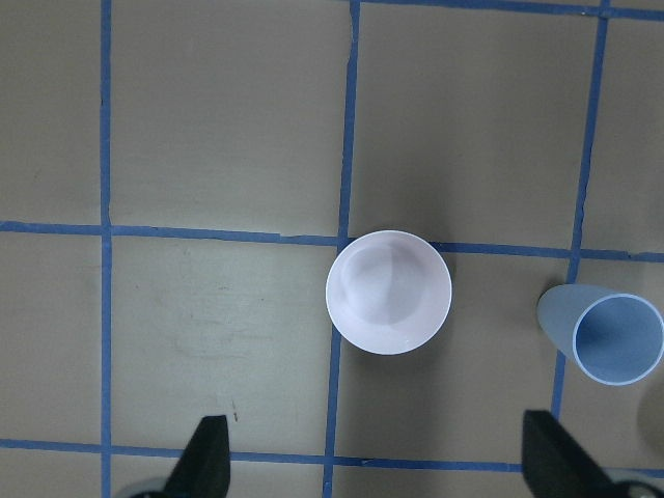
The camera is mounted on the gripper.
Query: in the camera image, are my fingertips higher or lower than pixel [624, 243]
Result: Lower.
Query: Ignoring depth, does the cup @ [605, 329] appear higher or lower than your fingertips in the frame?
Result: Higher.
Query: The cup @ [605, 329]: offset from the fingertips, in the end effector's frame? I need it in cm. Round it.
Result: 25 centimeters right; 5 centimeters down; 30 centimeters forward.
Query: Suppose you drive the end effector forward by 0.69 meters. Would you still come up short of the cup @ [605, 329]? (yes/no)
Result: No.
